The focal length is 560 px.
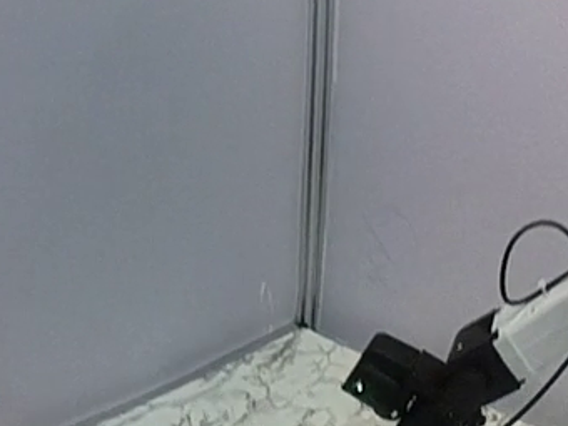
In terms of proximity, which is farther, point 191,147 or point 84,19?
point 191,147

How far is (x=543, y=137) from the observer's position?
707mm

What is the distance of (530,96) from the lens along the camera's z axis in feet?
2.324

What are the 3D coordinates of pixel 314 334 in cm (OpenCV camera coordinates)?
(5.6, 21.8, 99.5)

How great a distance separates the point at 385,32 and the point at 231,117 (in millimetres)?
277

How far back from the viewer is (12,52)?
1.836 ft

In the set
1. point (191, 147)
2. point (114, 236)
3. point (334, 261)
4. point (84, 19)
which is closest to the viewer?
point (84, 19)

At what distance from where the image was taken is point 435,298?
2.905ft

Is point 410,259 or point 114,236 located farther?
point 410,259

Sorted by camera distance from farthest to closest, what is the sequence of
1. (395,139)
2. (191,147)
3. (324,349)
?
(324,349) > (395,139) > (191,147)

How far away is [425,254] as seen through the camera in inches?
34.77

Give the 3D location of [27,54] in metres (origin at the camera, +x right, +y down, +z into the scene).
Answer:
(-0.289, -0.178, 0.574)

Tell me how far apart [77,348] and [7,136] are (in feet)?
0.996

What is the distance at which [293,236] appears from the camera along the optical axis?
39.36 inches

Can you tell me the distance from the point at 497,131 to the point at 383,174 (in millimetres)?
214

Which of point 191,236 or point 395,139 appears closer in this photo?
point 191,236

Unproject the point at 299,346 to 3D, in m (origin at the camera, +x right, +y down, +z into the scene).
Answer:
(0.028, 0.231, 0.957)

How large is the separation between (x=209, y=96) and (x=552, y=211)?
509mm

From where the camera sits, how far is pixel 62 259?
671 mm

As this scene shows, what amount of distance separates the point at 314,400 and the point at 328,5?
0.629 meters

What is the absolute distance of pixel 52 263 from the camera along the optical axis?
66.1cm

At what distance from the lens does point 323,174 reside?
98.6cm

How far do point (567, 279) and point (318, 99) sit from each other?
1.945ft
